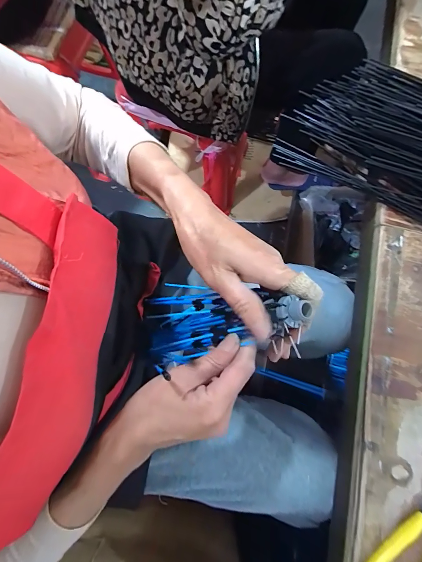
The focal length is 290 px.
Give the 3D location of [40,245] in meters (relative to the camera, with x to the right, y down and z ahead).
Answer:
(-0.118, -0.025, 0.203)

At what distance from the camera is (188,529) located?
543 millimetres

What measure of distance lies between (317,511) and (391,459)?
0.107 metres

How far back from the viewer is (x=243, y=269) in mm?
223

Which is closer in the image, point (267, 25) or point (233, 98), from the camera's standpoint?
point (267, 25)

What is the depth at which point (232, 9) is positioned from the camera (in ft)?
1.423

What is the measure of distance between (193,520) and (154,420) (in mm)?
467

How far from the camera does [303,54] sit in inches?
23.19

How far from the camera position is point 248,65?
576 mm

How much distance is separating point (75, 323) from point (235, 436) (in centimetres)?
26.3

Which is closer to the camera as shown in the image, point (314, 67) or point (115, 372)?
point (115, 372)

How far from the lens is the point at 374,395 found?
1.075 ft

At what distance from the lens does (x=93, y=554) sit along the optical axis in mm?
433

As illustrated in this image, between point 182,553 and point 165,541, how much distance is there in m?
0.035

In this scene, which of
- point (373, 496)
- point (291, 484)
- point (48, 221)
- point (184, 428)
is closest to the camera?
point (48, 221)

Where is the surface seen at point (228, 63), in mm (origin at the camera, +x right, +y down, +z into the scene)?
(34, -430, 566)

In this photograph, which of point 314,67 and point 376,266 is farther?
point 314,67

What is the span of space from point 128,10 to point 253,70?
9.86 inches

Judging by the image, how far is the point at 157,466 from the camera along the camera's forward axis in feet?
1.267

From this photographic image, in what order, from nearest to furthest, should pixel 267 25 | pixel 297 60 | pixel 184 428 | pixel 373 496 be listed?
1. pixel 184 428
2. pixel 373 496
3. pixel 267 25
4. pixel 297 60

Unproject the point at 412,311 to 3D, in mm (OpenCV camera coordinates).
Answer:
(239, 36, 351)

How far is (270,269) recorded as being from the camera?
22.2 cm

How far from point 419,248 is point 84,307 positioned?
1.288 ft
